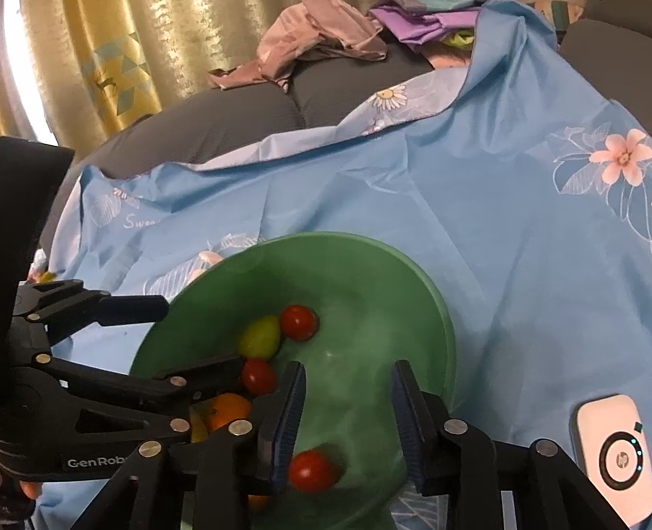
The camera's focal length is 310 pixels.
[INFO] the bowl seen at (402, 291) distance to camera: 185 mm
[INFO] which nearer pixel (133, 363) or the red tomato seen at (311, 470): the red tomato seen at (311, 470)
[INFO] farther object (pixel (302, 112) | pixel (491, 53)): pixel (302, 112)
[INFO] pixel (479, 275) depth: 254 mm
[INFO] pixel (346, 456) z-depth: 166 mm
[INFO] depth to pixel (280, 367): 231 mm
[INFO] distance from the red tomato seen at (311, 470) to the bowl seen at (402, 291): 120 mm
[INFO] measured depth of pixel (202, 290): 227 mm
